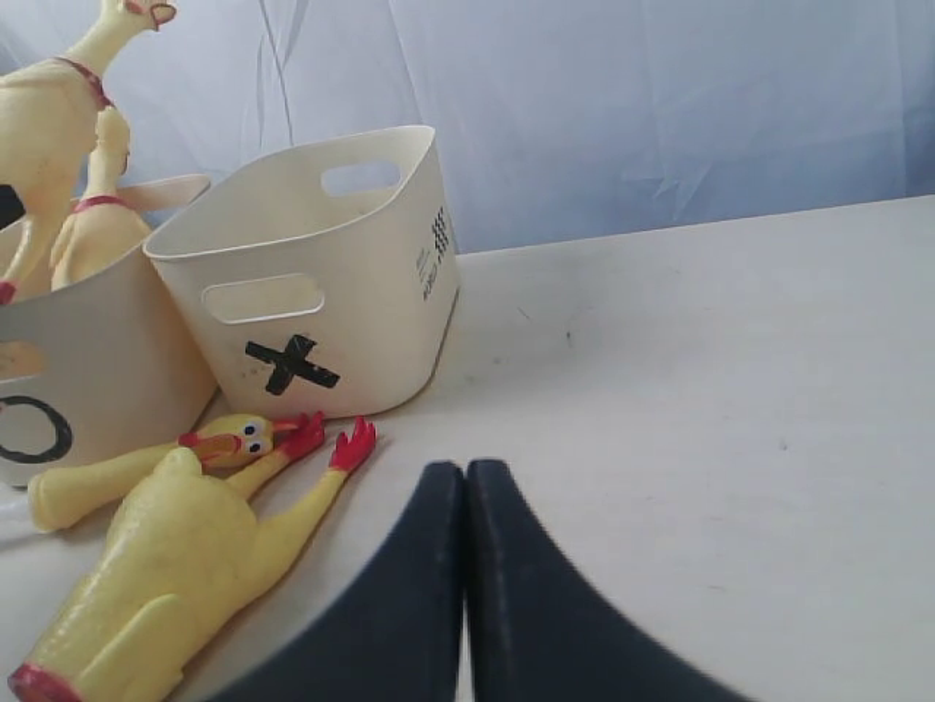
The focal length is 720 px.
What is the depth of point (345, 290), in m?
0.44
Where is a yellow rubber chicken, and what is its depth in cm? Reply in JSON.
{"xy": [190, 556], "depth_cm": 33.7}
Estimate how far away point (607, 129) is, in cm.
75.0
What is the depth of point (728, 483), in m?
0.38
